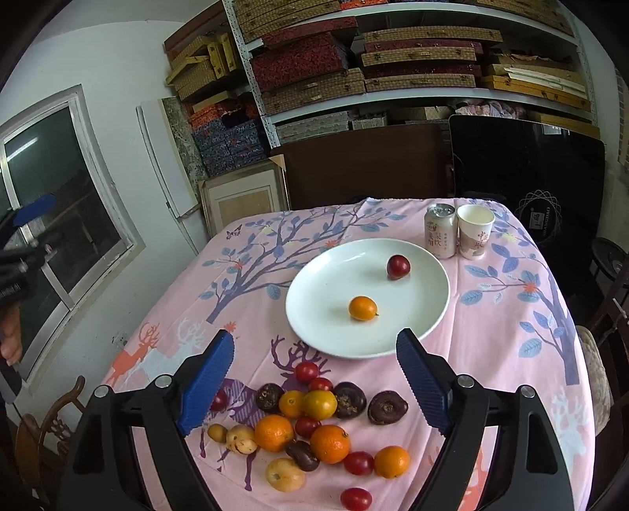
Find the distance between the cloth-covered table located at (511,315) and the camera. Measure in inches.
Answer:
About 10.3 in.
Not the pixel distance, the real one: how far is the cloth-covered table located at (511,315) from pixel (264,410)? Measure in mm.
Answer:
Somewhere around 368 mm.
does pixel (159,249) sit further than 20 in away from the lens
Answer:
yep
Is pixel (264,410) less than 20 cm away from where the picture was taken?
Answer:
nope
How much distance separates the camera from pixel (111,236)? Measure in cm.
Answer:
It's roughly 104.3 cm from the lens.
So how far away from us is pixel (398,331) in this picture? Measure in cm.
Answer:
31.9 cm or so.
